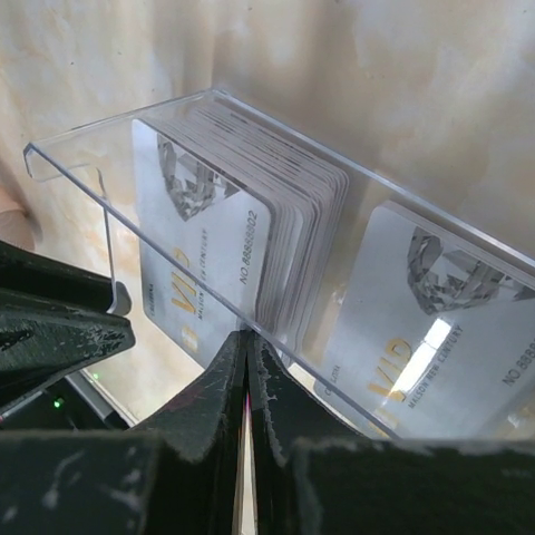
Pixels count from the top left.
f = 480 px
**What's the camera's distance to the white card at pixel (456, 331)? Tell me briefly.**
The white card at pixel (456, 331) sits 12.3 cm from the camera.

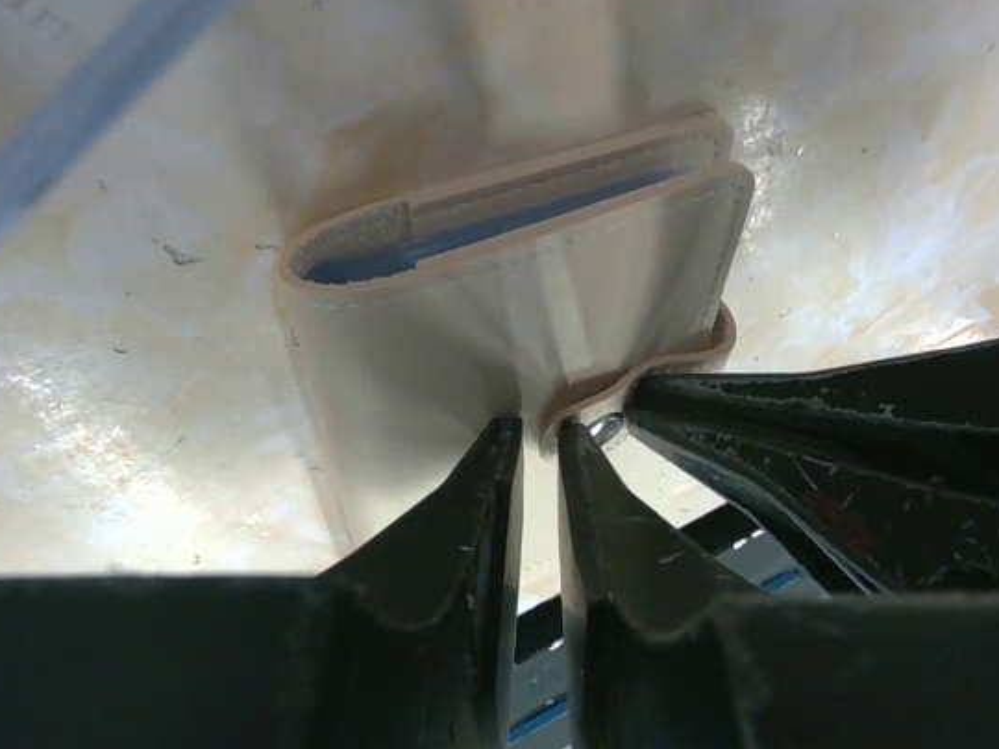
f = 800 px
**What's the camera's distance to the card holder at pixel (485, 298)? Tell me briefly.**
The card holder at pixel (485, 298) sits 12.0 cm from the camera.

